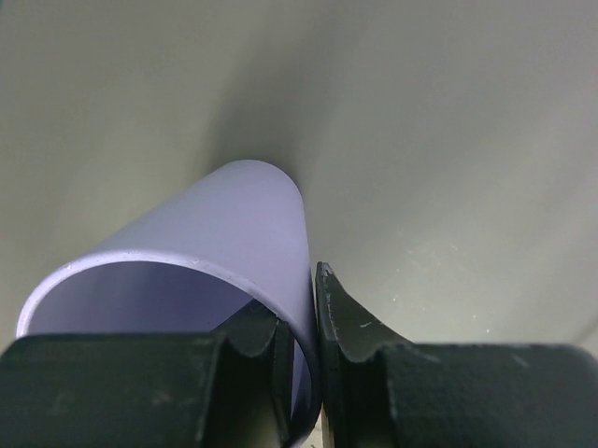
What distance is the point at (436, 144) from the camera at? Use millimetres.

197

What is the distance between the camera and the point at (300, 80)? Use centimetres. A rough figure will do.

19

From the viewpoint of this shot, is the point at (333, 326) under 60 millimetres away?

No.

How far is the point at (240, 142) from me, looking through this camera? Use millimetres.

206

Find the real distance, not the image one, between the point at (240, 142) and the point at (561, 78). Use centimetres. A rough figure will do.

17

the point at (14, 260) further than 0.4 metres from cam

No.

